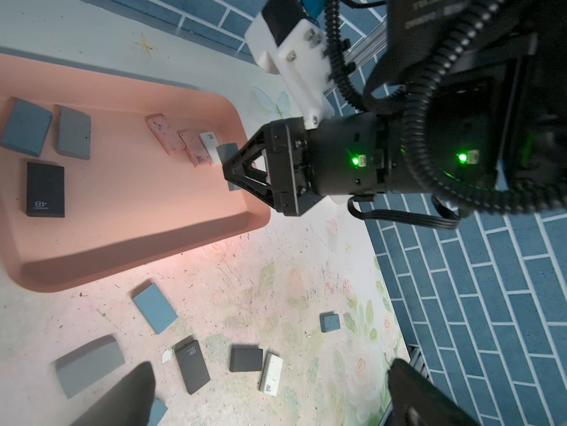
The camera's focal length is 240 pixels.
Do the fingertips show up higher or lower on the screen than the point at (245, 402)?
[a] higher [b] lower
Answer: a
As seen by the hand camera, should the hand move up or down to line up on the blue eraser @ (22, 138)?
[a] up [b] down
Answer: a
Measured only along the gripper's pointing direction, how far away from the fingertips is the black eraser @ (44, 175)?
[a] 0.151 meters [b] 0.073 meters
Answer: a
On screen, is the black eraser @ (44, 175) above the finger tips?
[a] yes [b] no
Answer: a
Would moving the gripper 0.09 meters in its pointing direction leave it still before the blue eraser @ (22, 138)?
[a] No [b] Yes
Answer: b
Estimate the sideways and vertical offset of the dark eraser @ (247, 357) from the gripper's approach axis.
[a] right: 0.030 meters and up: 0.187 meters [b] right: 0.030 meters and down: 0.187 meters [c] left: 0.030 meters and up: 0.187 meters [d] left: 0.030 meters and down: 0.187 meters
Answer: d
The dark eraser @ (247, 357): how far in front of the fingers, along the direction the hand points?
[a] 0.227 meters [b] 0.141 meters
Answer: b
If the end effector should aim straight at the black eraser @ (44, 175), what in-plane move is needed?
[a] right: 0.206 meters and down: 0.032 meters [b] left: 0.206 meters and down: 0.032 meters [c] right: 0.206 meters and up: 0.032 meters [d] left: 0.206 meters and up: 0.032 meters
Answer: d
